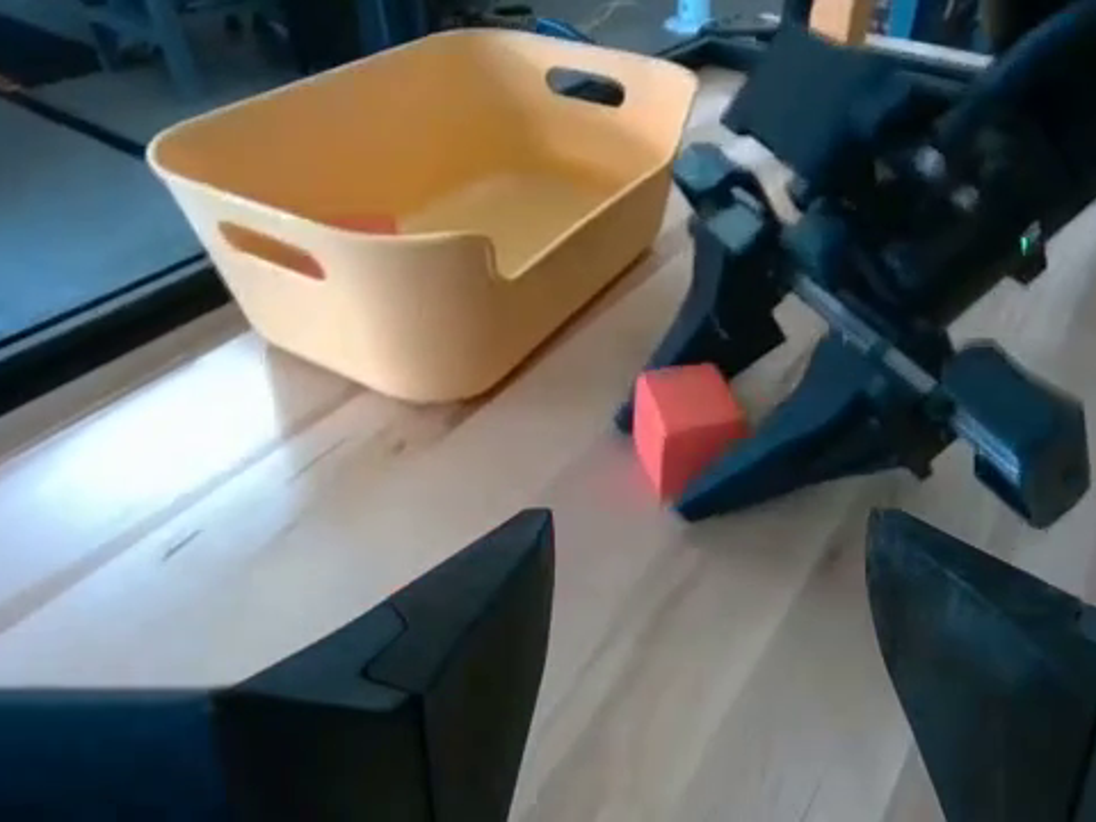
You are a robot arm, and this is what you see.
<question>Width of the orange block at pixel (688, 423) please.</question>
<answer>About 0.038 m</answer>
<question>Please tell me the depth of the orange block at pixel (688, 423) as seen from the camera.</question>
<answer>About 0.235 m</answer>
